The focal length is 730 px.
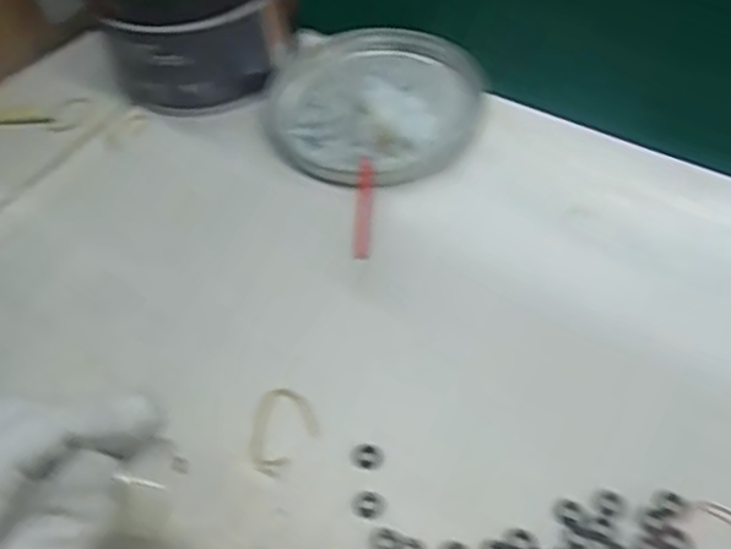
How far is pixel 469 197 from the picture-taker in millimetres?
398

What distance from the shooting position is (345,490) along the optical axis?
11.90 inches

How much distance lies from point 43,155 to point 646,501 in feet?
1.231

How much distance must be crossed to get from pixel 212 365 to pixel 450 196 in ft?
0.511

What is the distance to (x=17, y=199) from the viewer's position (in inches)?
16.33

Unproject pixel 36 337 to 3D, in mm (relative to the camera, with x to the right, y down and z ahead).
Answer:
(-156, 30, 345)

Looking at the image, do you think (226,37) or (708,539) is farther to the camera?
(226,37)

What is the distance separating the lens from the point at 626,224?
38.2 centimetres

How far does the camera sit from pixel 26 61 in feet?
1.628

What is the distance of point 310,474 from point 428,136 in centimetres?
20.9

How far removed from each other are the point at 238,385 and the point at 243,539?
0.247ft

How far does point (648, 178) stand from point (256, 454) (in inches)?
9.91

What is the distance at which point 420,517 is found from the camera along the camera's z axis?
29.3cm

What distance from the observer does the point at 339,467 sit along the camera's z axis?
1.013 feet

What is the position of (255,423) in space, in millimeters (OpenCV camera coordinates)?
(-48, 66, 322)

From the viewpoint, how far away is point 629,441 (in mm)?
306

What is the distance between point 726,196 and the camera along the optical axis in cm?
37.8

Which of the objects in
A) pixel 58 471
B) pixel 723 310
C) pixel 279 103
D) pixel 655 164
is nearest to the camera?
pixel 58 471

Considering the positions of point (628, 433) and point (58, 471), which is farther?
point (628, 433)

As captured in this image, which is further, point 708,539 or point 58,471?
point 708,539

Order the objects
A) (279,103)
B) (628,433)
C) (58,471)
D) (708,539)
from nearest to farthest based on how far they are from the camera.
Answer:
(58,471), (708,539), (628,433), (279,103)

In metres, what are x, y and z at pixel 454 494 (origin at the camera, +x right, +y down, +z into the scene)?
(0.036, 0.090, 0.299)

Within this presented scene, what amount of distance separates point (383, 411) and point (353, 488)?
0.038 metres
